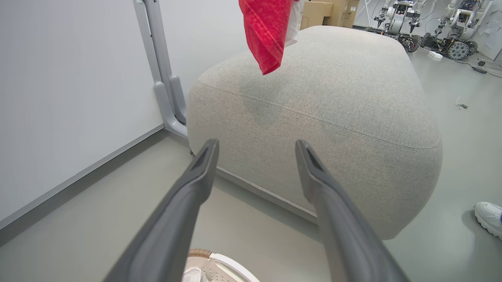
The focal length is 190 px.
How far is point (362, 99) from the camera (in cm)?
35.7
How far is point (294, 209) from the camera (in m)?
0.462
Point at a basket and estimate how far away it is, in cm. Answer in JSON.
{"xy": [220, 266], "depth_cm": 31.2}
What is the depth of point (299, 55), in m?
0.519
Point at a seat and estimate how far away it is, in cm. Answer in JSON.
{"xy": [333, 98], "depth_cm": 36.1}
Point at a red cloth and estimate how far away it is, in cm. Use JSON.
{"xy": [267, 35], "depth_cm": 26.7}
